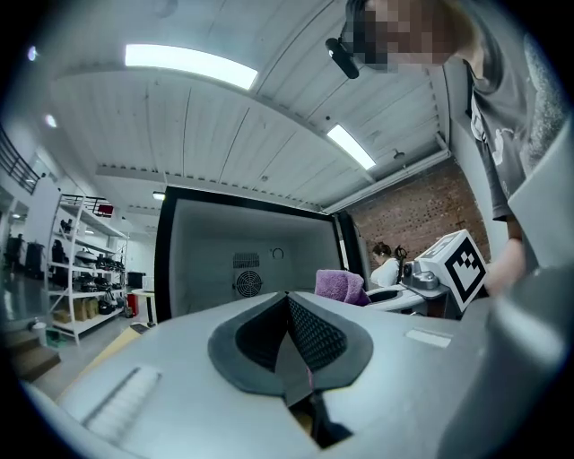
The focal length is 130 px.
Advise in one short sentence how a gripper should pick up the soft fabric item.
Pinch a raised fold of the fabric and lift it gently.

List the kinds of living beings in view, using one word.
People

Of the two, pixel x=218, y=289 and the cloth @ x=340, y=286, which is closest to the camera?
The cloth @ x=340, y=286

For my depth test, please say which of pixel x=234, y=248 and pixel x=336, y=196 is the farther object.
Pixel x=336, y=196

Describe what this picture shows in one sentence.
A fisheye view from a gripper in a large workshop-like room shows a pale surface with a purple cloth, an open grey compartment with a dark frame, white shelves on the left and people on the right.

